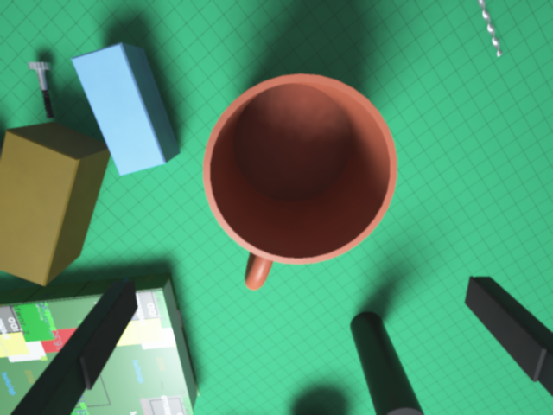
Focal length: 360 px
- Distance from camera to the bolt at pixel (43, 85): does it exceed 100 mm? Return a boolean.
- true
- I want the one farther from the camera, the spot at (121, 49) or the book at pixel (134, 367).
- the book at pixel (134, 367)
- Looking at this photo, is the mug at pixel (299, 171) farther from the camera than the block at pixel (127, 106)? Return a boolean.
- true
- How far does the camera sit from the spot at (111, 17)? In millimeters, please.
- about 217 mm
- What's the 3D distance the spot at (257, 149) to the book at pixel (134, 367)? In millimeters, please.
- about 190 mm
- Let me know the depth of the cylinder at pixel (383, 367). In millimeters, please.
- about 228 mm
